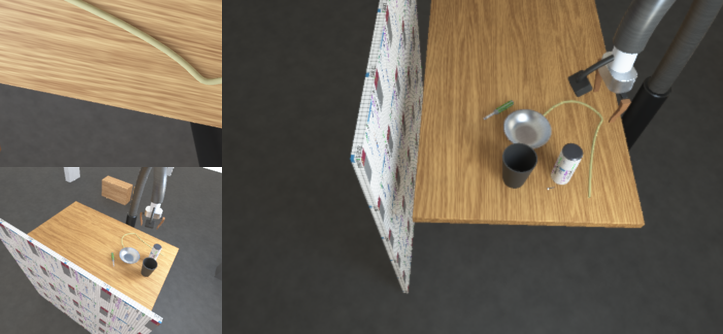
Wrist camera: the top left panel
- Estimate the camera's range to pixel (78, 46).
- around 30.1 cm
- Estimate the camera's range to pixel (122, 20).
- around 27.7 cm
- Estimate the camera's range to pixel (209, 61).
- around 29.8 cm
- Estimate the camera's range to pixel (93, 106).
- around 137.2 cm
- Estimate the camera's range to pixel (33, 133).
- around 150.2 cm
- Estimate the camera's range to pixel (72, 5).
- around 27.6 cm
